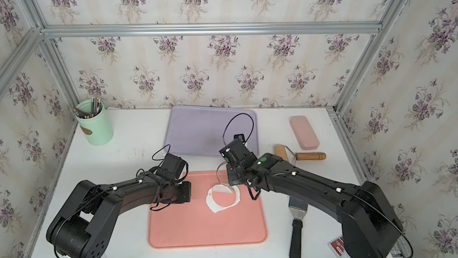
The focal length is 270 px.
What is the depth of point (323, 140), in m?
1.12
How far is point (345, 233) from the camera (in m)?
0.48
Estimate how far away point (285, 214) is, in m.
0.92
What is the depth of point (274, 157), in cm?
64.3
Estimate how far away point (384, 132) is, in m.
1.00
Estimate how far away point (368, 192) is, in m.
0.48
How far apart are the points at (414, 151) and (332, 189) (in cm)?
56.8
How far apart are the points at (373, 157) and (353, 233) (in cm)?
72.6
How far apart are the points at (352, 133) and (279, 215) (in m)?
0.56
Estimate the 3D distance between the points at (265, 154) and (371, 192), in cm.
24.3
